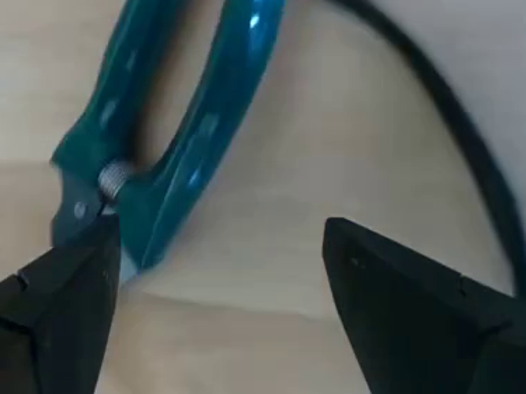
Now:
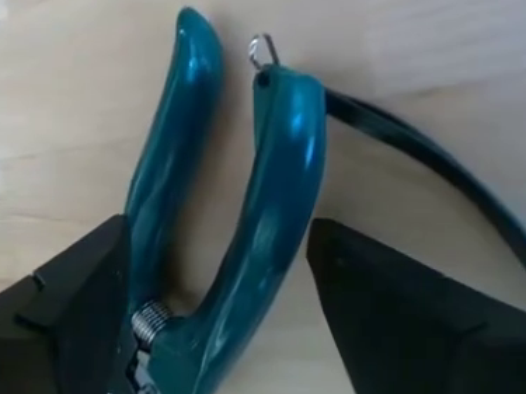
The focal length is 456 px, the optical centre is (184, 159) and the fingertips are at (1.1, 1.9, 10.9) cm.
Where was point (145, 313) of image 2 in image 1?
[110, 171]
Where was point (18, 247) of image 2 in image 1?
out of view
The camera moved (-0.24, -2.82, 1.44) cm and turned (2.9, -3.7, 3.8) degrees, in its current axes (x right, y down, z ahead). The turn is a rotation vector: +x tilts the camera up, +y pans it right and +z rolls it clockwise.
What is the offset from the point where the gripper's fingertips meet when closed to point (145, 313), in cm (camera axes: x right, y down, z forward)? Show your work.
In image 1: (110, 171)
Lens distortion: small
With the camera's turn undone = (110, 171) rotated by (-2.9, 3.7, -3.8) degrees = (141, 198)
Parallax in y = 198 − 313 = -115 px
Pixels from centre = 198 − 159 = 39 px
Depth = (focal length × move down − pixels from centre × move ahead) / parallax = (456 × (-2.82) − 39 × 1.44) / (-115) = (-1285.92 − 56.16) / (-115) = -1342.08 / (-115) = 11.7 cm
Right of the camera = (x − centre x) × depth / focal length = (145 − 184) × 11.7 / 456 = -1.0 cm
Down from the camera = (y − centre y) × depth / focal length = (313 − 159) × 11.7 / 456 = 4.0 cm
From the fingertips = (right, down, depth) − fingertips = (-1.0, 4.0, 11.7) − (1.1, 1.9, 10.9) = (-2.1, 2.1, 0.8) cm
Would closing now pinch that exact spot? no
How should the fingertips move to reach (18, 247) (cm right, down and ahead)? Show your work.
In image 1: out of view, so can't triangulate
Depth ≈ 15.8 cm
Right of the camera = (x − centre x) × depth / focal length = (18 − 184) × 15.8 / 456 = -5.8 cm
Down from the camera = (y − centre y) × depth / focal length = (247 − 159) × 15.8 / 456 = 3.0 cm
From the fingertips = (right, down, depth) − fingertips = (-5.8, 3.0, 15.8) − (1.1, 1.9, 10.9) = (-6.9, 1.1, 4.9) cm
Would closing now pinch that exact spot? no
